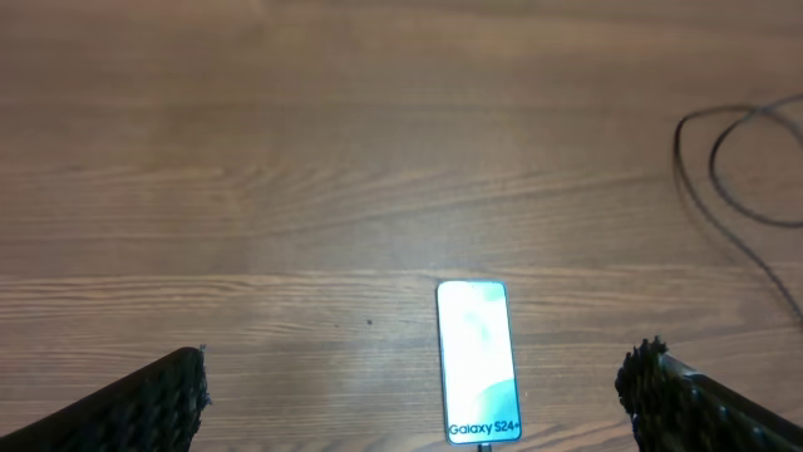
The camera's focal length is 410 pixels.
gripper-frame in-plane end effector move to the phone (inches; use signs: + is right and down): [3.1, 10.2]
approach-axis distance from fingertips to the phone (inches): 8.8
